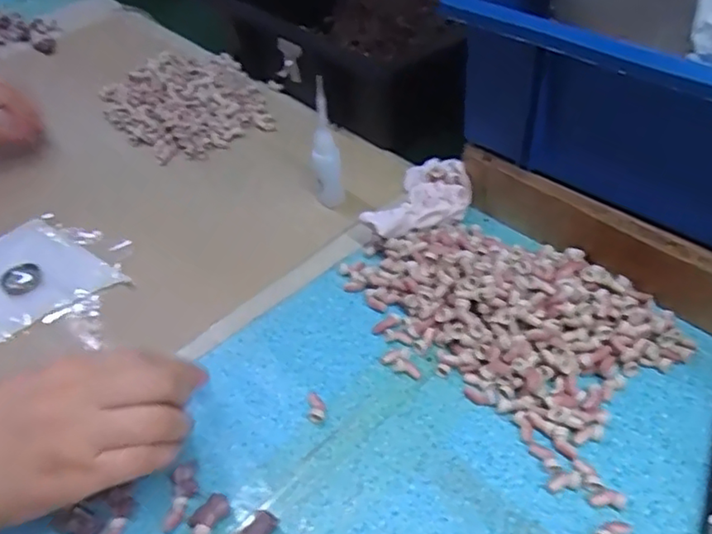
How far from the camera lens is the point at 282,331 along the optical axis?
0.429 m

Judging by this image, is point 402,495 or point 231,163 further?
point 231,163

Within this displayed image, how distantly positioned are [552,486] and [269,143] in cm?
39.5

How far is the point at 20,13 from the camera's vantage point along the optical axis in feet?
2.659

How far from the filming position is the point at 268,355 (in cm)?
41.4

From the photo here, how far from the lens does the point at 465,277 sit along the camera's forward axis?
1.373ft

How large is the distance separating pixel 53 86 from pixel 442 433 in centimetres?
59.4

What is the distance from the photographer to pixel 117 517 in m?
0.331

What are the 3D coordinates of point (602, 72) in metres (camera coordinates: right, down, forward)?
(0.142, -0.112, 0.350)

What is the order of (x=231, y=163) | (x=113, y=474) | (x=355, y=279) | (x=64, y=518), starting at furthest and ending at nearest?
(x=231, y=163)
(x=355, y=279)
(x=64, y=518)
(x=113, y=474)

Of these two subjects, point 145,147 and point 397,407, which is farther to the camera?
point 145,147

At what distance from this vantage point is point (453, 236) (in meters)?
0.452

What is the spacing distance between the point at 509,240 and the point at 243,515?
281mm

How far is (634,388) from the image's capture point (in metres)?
0.383

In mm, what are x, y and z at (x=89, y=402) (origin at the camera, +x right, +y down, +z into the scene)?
(-132, 67, 301)

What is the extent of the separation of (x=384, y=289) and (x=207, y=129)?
0.269m

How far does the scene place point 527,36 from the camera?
372 millimetres

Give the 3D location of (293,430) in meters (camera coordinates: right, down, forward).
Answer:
(-0.038, 0.101, 0.374)

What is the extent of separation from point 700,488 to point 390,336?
0.653 feet

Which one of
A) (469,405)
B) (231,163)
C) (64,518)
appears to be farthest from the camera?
(231,163)

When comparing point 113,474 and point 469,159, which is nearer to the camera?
point 113,474

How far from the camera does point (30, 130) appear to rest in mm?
586

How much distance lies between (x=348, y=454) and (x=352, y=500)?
0.092ft
